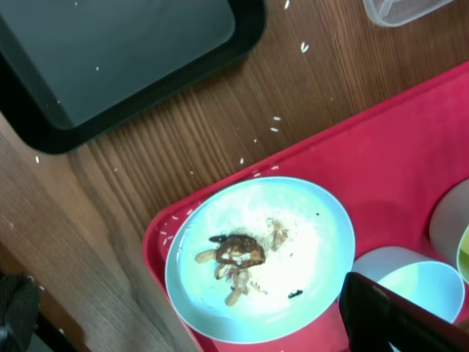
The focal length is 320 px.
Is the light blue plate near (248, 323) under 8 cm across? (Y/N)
N
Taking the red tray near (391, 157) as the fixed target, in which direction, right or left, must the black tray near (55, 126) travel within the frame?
Right
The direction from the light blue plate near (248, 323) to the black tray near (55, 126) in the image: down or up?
Up
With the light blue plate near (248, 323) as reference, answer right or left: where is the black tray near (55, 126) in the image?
Left
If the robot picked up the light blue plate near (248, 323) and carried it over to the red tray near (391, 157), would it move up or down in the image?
Up
